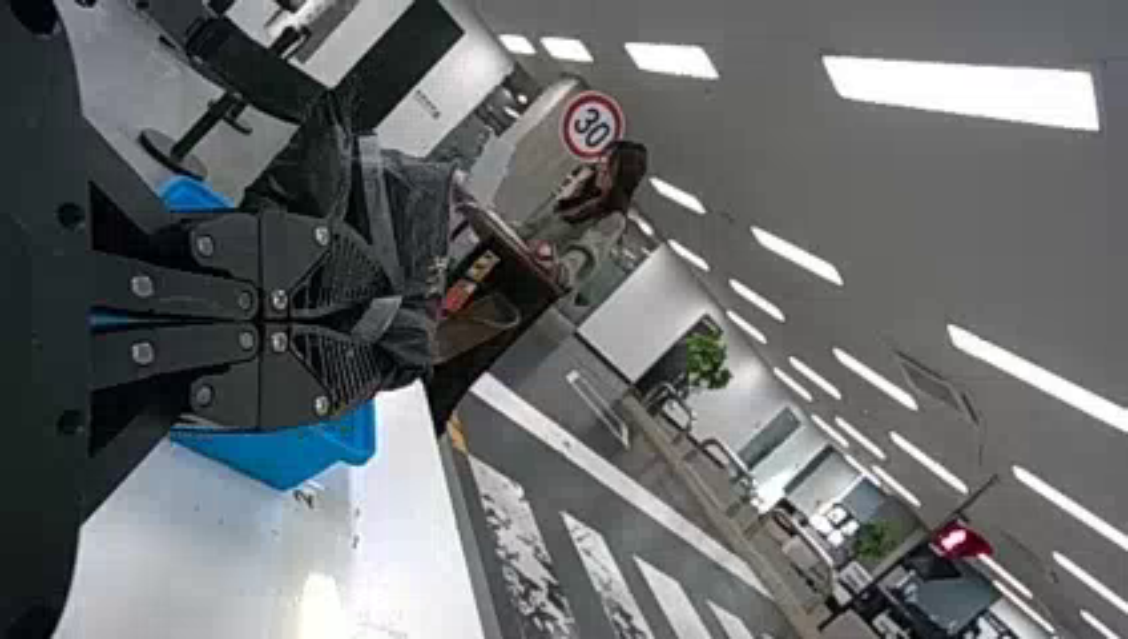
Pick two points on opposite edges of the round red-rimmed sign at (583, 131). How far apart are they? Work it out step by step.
Real size ~ 40.9 cm
Endpoints: (567, 147), (613, 102)
Apparent size = sqrt((613 - 567)**2 + (147 - 102)**2) = 64 px
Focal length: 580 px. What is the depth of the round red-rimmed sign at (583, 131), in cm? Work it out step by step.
Distance = focal length * real size / apparent size = 580 * 40.9 / 64 = 370.7 cm
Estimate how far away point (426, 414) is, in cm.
81.8
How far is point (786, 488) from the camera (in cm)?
657.6
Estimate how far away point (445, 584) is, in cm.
54.1
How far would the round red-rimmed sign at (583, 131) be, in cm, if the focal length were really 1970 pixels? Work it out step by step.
Distance = focal length * real size / apparent size = 1970 * 40.9 / 64 = 1259.0 cm
